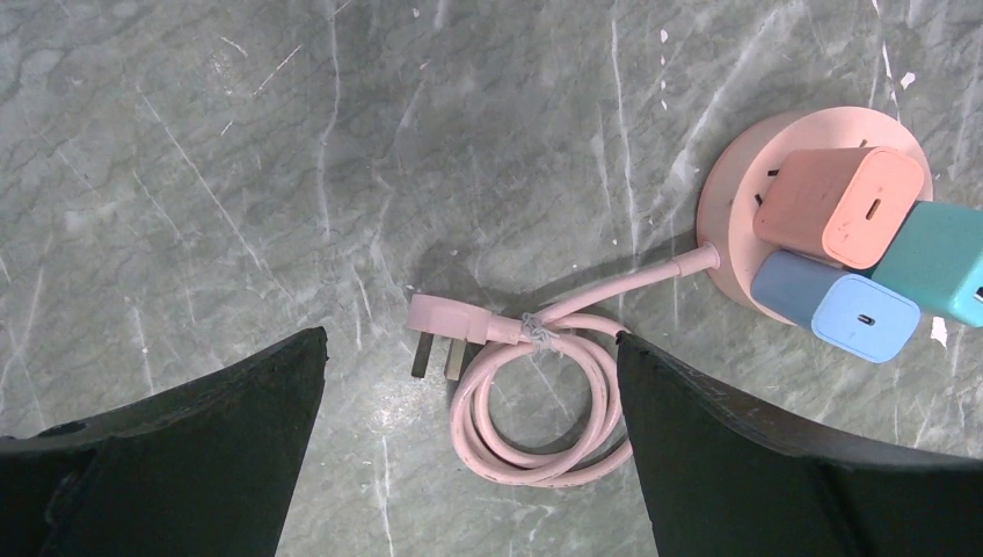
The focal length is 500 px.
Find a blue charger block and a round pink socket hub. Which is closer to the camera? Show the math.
Blue charger block: pixel (830, 301), depth ~ 18.7 cm
Round pink socket hub: pixel (847, 127), depth ~ 21.5 cm
Comparison: 18.7 < 21.5
Answer: blue charger block
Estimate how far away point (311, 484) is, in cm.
25.9
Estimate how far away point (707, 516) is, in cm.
8.7
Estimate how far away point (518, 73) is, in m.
0.223
